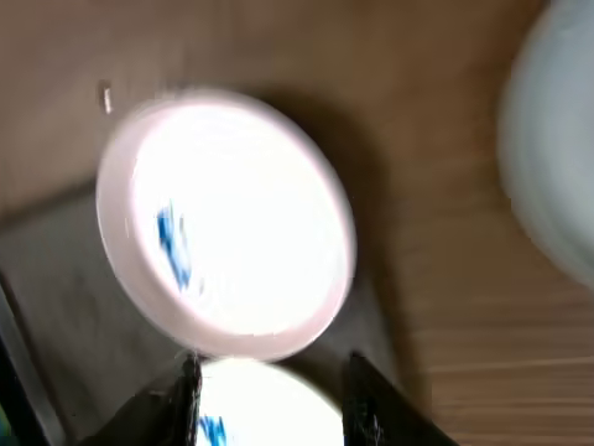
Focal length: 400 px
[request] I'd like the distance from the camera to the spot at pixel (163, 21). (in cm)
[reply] about 27.0 cm
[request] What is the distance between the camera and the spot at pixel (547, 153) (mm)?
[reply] about 211 mm
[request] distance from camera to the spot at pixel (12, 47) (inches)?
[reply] about 12.8 in
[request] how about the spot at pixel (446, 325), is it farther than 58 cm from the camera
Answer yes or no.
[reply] no
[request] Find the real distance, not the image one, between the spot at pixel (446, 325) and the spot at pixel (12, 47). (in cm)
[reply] about 40.3 cm
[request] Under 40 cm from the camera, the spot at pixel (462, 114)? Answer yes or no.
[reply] yes
